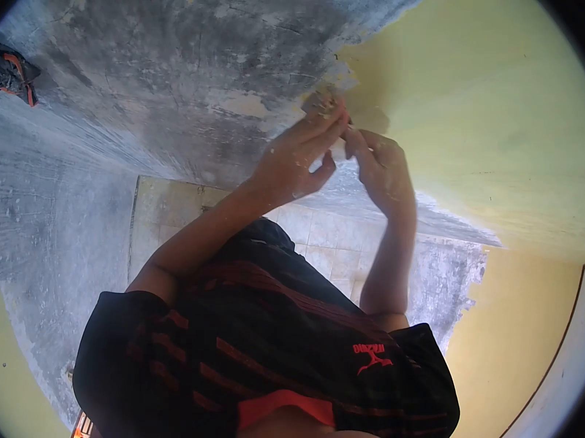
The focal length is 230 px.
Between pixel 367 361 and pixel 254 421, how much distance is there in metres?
0.122

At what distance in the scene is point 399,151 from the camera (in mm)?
258

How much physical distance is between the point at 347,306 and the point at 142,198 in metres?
2.138

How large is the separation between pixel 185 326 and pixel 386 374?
20.2 centimetres

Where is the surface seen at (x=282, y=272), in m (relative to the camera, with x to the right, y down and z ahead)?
(-0.014, 0.079, 0.325)

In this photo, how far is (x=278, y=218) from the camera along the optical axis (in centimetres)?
230.3

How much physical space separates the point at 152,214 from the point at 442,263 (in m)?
3.055

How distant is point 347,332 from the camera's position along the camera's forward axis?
21.6 cm

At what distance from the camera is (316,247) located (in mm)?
2559

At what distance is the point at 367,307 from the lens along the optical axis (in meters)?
0.396

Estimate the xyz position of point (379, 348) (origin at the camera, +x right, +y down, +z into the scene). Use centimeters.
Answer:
(9.5, 13.6, 19.8)

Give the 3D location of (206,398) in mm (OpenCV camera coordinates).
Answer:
(-64, 140, 123)

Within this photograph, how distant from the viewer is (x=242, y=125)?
0.427 meters

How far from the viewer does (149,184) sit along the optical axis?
5.873ft

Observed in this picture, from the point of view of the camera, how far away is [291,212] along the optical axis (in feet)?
7.547

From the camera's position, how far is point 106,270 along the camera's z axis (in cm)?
121.3
